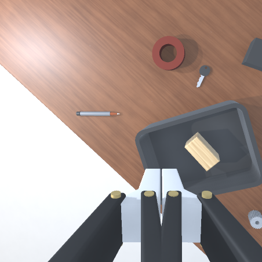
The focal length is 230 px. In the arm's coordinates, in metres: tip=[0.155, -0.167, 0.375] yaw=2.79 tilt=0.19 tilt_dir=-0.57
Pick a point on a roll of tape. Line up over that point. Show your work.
Roll of tape: pixel (159, 49)
Going straight down, the gripper lands at: (190, 117)
Gap right in the image ≈ -0.057 m
Gap up in the image ≈ 0.123 m
Image right, in the arm's axes = (cos(yaw), sin(yaw)) = (cos(2.79), sin(2.79)) = (-0.939, 0.344)
Image up, in the arm's axes = (-sin(yaw), cos(yaw)) = (-0.344, -0.939)
Move = gap right × image right + gap up × image up = -0.057 × (-0.939, 0.344) + 0.123 × (-0.344, -0.939) = (0.011, -0.135) m
Goal = tip + move = (0.155, -0.167) + (0.011, -0.135) = (0.166, -0.302) m
Length of the move = √(0.011² + (-0.135)²) = 0.135 m
Already lined up (within 0.02 m)? 0.135 ≥ 0.02, so no
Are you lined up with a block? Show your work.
Block: pixel (202, 151)
Going straight down, the gripper lands at: (190, 117)
Gap right in the image ≈ 0.024 m
Gap up in the image ≈ -0.055 m
Image right, in the arm's axes = (cos(yaw), sin(yaw)) = (cos(2.79), sin(2.79)) = (-0.939, 0.344)
Image up, in the arm's axes = (-sin(yaw), cos(yaw)) = (-0.344, -0.939)
Move = gap right × image right + gap up × image up = 0.024 × (-0.939, 0.344) + (-0.055) × (-0.344, -0.939) = (-0.004, 0.060) m
Goal = tip + move = (0.155, -0.167) + (-0.004, 0.060) = (0.151, -0.107) m
Length of the move = √((-0.004)² + 0.060²) = 0.060 m
Lined up (within 0.02 m)? 0.060 ≥ 0.02, so no
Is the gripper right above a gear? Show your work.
Gear: pixel (255, 219)
Going straight down, the gripper lands at: (190, 117)
Gap right in the image ≈ 0.125 m
Gap up in the image ≈ -0.186 m
Image right, in the arm's axes = (cos(yaw), sin(yaw)) = (cos(2.79), sin(2.79)) = (-0.939, 0.344)
Image up, in the arm's axes = (-sin(yaw), cos(yaw)) = (-0.344, -0.939)
Move = gap right × image right + gap up × image up = 0.125 × (-0.939, 0.344) + (-0.186) × (-0.344, -0.939) = (-0.053, 0.218) m
Goal = tip + move = (0.155, -0.167) + (-0.053, 0.218) = (0.102, 0.051) m
Length of the move = √((-0.053)² + 0.218²) = 0.224 m
Lined up (within 0.02 m)? 0.224 ≥ 0.02, so no
